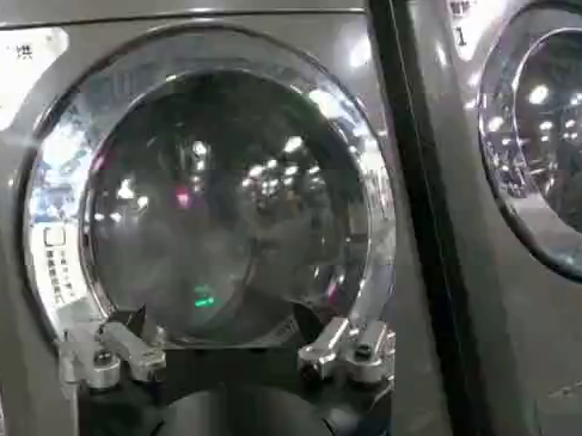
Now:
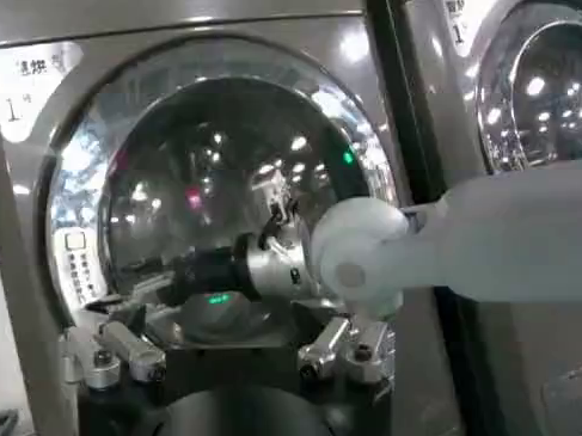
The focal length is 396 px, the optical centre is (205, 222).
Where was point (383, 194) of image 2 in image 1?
[377, 200]
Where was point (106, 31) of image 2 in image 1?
[96, 18]
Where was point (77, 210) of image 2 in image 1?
[57, 205]
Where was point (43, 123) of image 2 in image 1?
[25, 112]
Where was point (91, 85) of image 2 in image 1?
[78, 74]
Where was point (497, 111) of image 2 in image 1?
[499, 119]
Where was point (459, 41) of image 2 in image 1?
[462, 44]
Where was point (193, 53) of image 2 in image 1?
[187, 43]
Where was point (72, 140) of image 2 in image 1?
[54, 130]
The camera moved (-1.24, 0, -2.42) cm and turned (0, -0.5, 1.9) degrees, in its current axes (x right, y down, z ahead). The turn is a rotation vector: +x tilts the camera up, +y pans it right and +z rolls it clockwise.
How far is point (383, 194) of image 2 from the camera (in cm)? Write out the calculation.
Same point in image 1: (377, 200)
Lens distortion: small
With the camera's turn undone = (377, 200) rotated by (0, 0.5, -1.9) degrees = (380, 194)
Shift in x = 380 − 383 = -3 px, too small to triangulate
Depth ≈ 64.2 cm
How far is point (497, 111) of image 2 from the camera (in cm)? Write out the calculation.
Same point in image 1: (499, 119)
Lens distortion: small
With the camera's turn undone = (499, 119) rotated by (0, 0.5, -1.9) degrees = (501, 109)
Shift in x = 501 − 497 = 4 px, too small to triangulate
Depth ≈ 76.9 cm
